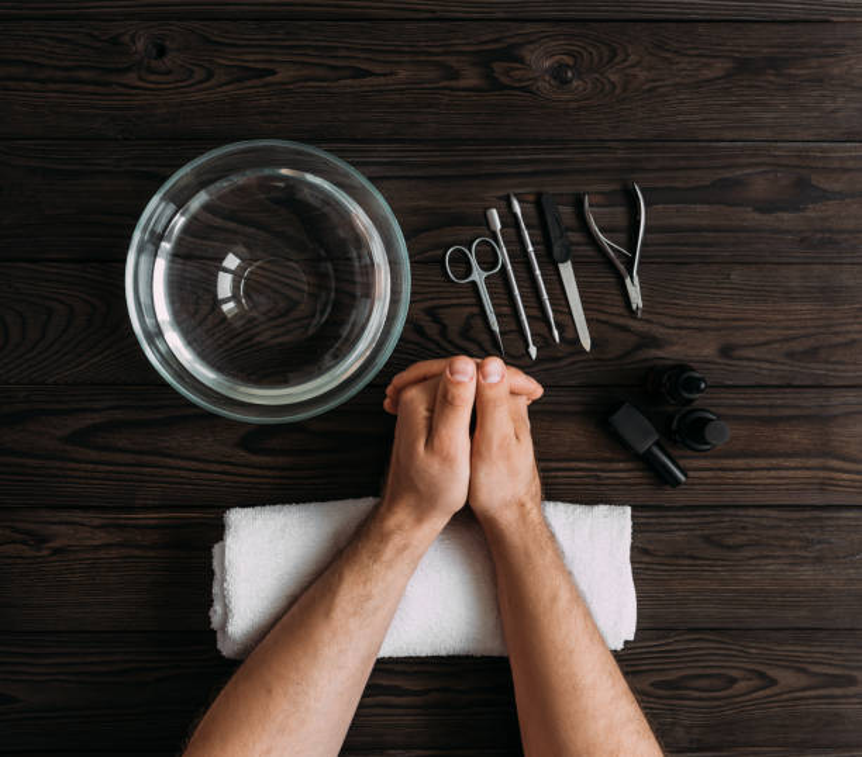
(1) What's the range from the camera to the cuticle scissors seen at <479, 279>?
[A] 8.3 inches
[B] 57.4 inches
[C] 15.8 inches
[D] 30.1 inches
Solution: D
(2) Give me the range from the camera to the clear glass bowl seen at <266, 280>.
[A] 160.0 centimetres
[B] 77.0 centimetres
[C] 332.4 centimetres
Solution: B
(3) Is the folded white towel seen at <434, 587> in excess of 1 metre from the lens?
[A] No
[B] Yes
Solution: A
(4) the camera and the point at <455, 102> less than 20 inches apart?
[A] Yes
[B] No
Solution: B
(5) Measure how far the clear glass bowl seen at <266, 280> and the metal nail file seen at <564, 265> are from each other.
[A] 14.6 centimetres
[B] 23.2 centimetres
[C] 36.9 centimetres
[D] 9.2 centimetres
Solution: B
